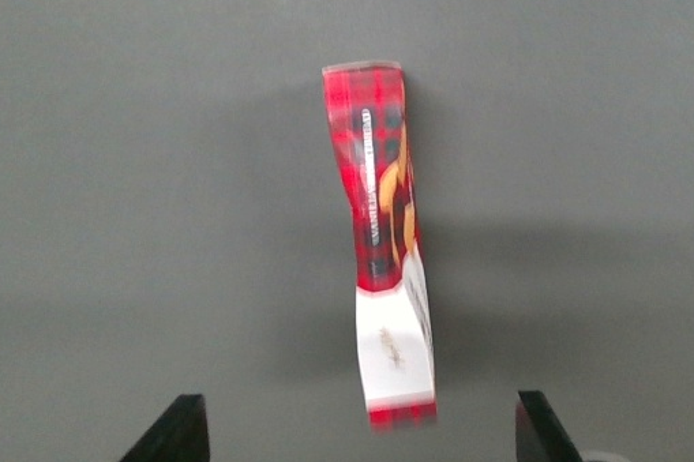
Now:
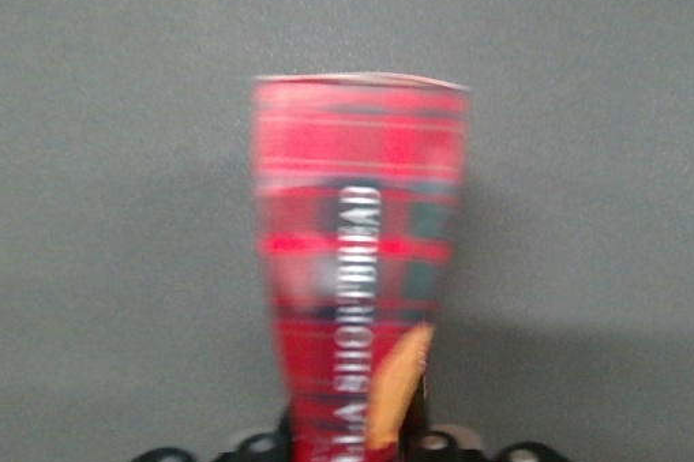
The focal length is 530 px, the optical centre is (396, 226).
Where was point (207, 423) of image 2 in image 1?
[303, 229]
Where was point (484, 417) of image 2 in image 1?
[452, 219]
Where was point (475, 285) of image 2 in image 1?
[445, 148]
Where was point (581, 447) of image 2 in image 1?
[504, 233]
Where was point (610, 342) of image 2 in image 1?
[519, 176]
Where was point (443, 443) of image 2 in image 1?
on the gripper
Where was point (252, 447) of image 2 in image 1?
on the gripper
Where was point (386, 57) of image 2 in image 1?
[390, 17]
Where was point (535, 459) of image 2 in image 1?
on the gripper
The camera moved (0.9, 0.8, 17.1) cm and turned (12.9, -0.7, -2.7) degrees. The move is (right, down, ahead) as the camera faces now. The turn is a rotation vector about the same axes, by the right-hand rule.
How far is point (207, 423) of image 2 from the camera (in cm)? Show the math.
In image 1: (303, 229)
Lens distortion: small
With the camera's turn undone = (303, 229) rotated by (-12.9, 0.7, 2.7) degrees = (304, 346)
Shift in x = 304 − 207 = 97 px
Pixels from centre = 304 − 396 = -92 px
Depth = (focal length × move right − pixels from centre × move ahead) / shift = (530 × 0.9 − (-92) × 17.1) / 97 = (477 − (-1573.2)) / 97 = 2050.2 / 97 = 21.1 cm
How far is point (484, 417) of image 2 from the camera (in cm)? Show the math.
In image 1: (452, 219)
Lens distortion: small
With the camera's turn undone = (452, 219) rotated by (-12.9, 0.7, 2.7) degrees = (457, 343)
Shift in y = 343 − 417 = -74 px
Pixels from centre = 343 − 226 = 117 px
Depth = (focal length × move down − pixels from centre × move ahead) / shift = (530 × 0.8 − 117 × 17.1) / (-74) = (424 − 2000.7) / (-74) = -1576.7 / (-74) = 21.3 cm
